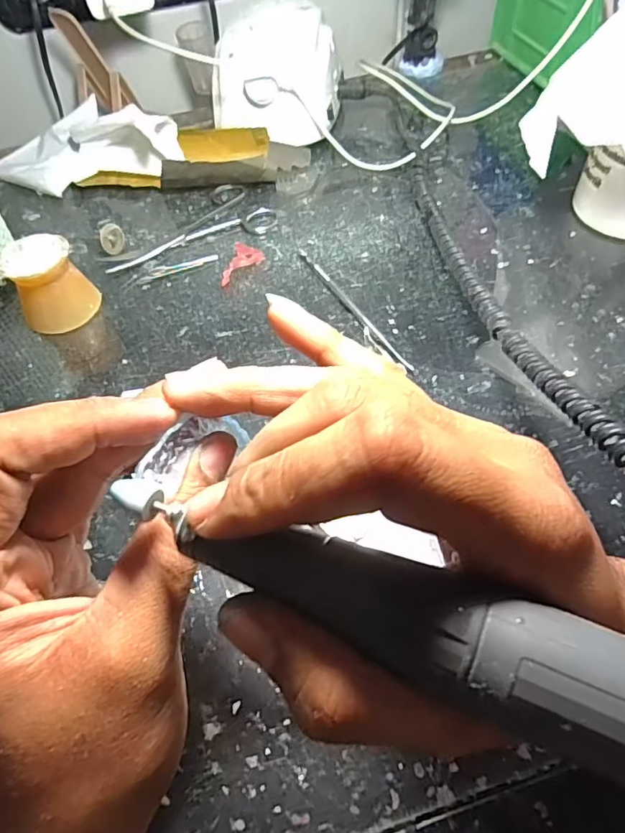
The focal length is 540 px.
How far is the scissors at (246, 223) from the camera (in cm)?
42.2
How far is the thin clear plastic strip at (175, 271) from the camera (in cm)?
39.6
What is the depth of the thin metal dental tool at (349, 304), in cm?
36.1
